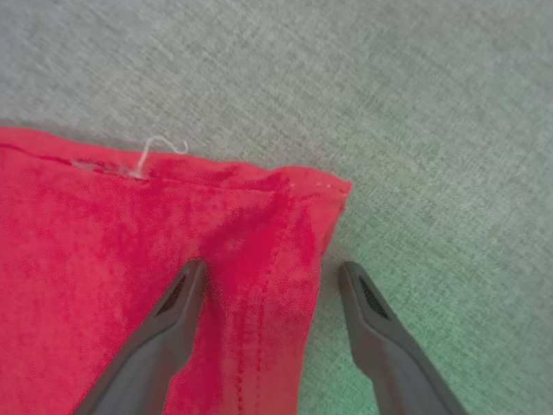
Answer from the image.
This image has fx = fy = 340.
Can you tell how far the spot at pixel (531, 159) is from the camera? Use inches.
4.2

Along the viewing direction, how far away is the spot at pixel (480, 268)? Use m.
0.102

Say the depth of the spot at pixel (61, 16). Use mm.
115

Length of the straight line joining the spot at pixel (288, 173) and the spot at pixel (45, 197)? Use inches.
3.0

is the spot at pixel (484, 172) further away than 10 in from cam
no

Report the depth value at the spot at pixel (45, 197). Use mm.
104

